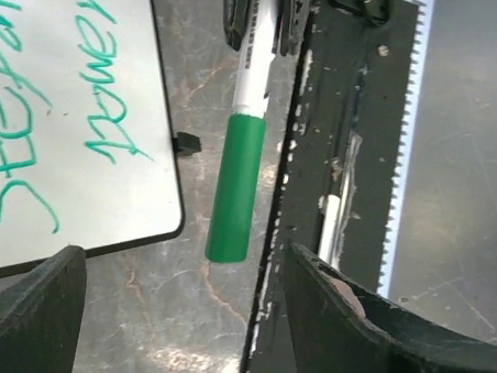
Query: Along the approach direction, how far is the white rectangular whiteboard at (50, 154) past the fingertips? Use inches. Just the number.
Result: 4.8
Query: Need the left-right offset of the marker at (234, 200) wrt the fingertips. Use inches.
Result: 0.6 to the right
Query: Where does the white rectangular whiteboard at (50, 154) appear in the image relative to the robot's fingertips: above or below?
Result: above
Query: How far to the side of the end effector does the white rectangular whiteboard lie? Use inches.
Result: 3.2 to the left
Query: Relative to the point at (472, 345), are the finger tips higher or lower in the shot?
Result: higher
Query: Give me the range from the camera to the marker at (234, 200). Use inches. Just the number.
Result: 5.2
